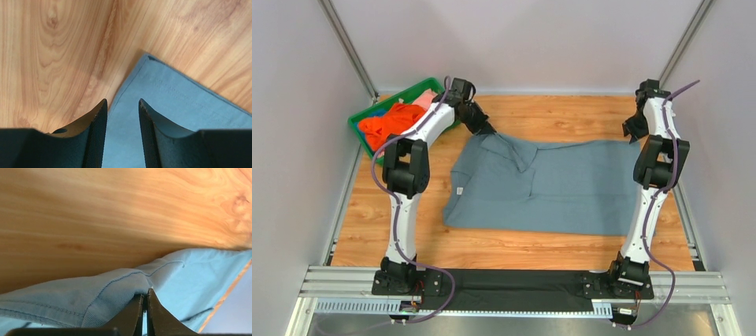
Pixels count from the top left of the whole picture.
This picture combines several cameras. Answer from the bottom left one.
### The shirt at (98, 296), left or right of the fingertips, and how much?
Left by 3.4 centimeters

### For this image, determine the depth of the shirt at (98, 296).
14.3 centimeters

